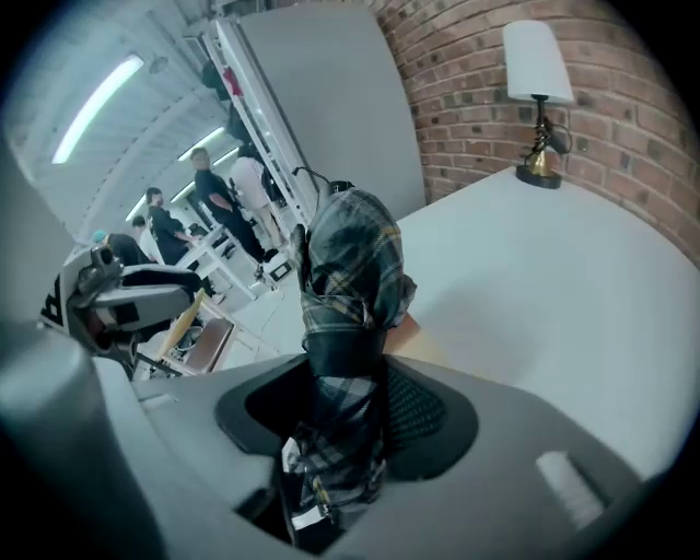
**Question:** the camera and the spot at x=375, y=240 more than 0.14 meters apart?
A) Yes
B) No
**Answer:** B)

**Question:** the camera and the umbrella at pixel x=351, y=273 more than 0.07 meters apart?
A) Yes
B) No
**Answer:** A)

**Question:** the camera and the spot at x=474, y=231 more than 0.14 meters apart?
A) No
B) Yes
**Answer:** B)

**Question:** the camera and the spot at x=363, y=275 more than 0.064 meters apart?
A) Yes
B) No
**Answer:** A)

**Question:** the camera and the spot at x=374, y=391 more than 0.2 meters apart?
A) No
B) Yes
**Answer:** A)

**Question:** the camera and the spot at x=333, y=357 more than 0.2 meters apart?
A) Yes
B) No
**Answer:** B)

